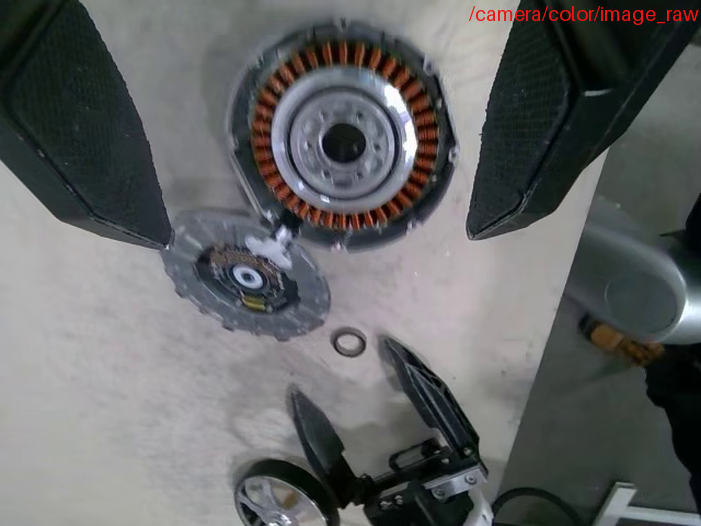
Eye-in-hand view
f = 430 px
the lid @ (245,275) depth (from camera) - 23 cm
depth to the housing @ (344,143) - 18 cm
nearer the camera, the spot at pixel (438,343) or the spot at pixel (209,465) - the spot at pixel (438,343)
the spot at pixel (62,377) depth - 31 cm
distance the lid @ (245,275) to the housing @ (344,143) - 9 cm
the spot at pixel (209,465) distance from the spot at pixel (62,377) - 13 cm
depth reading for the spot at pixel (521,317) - 25 cm
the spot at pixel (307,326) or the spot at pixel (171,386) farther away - the spot at pixel (171,386)
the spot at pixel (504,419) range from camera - 29 cm
